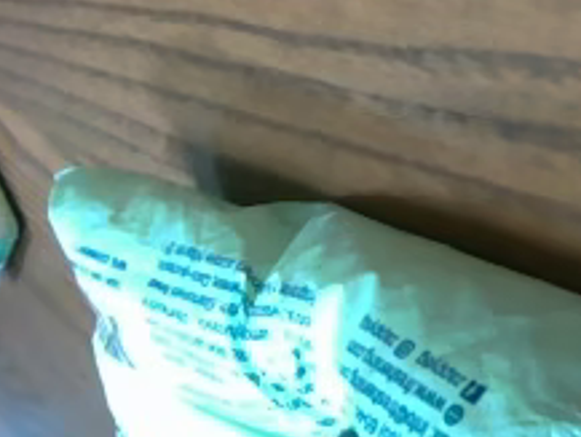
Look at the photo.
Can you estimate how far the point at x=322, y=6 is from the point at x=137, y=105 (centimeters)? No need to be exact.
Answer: 7 centimeters
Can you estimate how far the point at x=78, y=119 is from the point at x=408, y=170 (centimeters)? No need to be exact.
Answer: 12 centimeters
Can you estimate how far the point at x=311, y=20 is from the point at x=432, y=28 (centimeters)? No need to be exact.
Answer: 2 centimeters
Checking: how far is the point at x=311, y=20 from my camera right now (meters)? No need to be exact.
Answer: It's about 0.11 meters away.
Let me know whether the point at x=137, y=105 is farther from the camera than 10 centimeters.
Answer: yes
